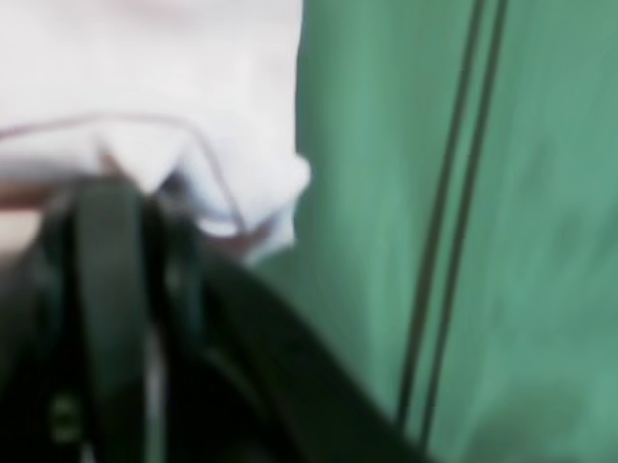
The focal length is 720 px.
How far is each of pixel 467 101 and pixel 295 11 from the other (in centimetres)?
6.1

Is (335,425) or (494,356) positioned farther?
(494,356)

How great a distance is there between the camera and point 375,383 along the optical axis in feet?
0.702

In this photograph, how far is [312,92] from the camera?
8.18 inches

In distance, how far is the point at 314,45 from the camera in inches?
8.18

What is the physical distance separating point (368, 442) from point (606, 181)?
18.3 centimetres

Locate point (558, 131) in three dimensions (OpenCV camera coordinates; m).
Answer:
(0.068, -0.027, 0.229)

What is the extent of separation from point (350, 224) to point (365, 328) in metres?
0.030

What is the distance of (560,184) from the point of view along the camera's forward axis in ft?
0.751

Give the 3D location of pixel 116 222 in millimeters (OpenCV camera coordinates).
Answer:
(-27, -1, 99)

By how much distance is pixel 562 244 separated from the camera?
0.229 metres

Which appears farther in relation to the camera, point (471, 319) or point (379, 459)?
point (471, 319)

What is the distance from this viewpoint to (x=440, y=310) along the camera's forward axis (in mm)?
219

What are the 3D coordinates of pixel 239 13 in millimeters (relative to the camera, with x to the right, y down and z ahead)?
(-18, -53, 180)

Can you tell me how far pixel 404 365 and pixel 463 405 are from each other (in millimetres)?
21

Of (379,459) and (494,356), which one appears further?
(494,356)

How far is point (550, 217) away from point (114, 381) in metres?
0.166

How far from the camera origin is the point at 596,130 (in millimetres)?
232

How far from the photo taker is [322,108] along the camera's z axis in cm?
20.9

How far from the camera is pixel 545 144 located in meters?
0.227
